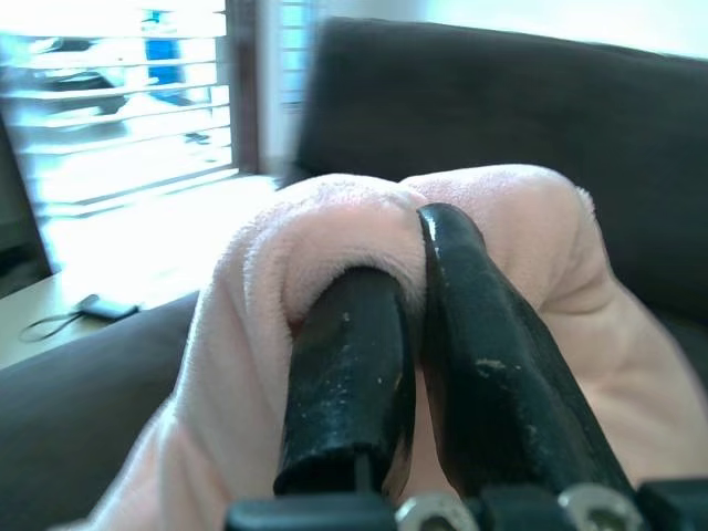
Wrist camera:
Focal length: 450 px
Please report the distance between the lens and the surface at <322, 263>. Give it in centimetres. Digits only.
6.7
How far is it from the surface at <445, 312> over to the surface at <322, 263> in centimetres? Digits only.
1.9
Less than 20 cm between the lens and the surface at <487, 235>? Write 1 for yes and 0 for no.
1
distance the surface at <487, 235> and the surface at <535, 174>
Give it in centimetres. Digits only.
3.1
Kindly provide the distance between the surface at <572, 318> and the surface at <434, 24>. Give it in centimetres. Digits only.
59.7
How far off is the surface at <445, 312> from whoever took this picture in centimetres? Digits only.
6.1
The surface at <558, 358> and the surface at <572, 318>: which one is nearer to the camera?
surface at <558, 358>
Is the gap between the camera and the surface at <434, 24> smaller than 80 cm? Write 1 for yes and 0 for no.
1
